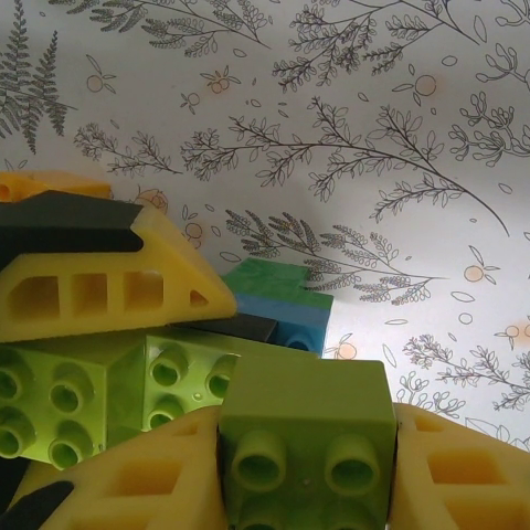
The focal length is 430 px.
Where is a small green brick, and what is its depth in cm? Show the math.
Pixel: (308, 435)
Edges: (220, 438), (394, 438)
Apparent span = 394 - 220 = 174 px
Physical span ≈ 3.2 cm
Depth = focal length * physical span / apparent span = 430 * 3.2 / 174 = 7.9 cm
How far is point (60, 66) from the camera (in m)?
0.21
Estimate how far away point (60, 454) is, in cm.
10.8
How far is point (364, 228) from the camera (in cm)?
20.9
